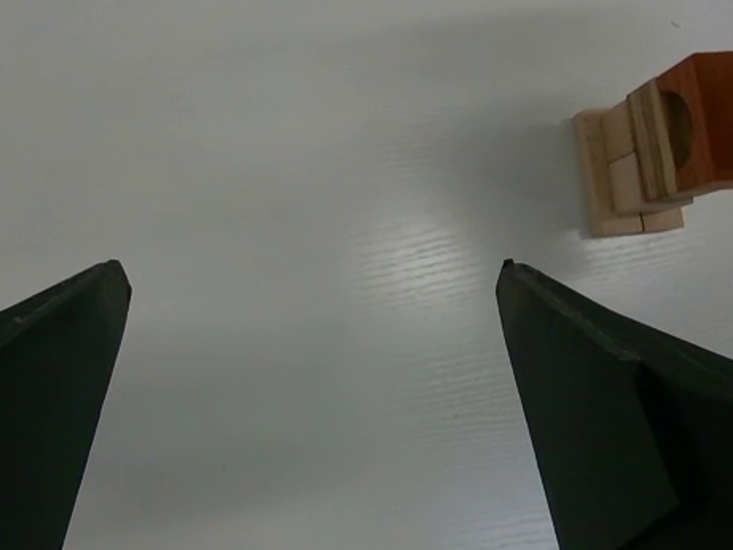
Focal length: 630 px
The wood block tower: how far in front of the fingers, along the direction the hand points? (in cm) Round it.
Estimated 12 cm.

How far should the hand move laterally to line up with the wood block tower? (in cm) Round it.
Roughly 17 cm to the right for the wood block tower.

